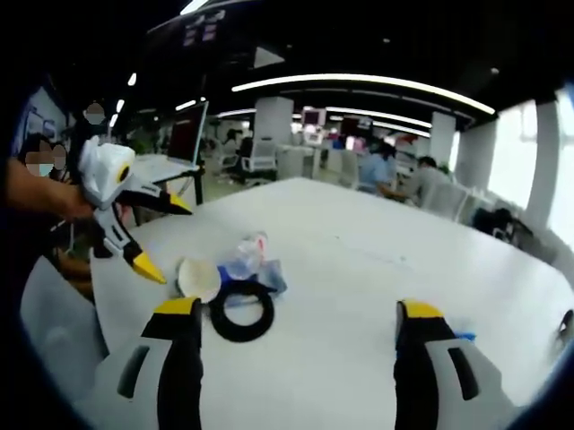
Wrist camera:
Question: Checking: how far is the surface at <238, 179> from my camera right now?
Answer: 357.4 cm

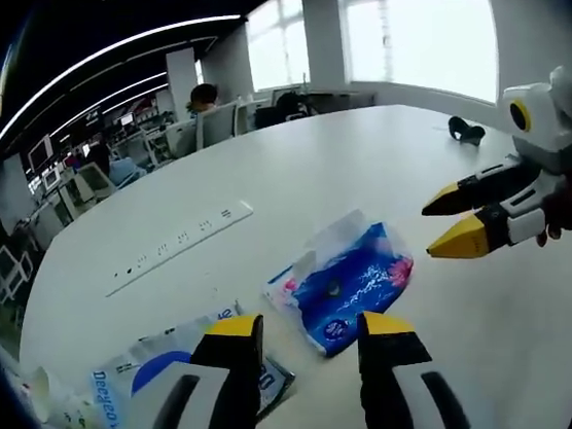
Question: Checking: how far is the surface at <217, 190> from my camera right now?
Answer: 45.3 cm

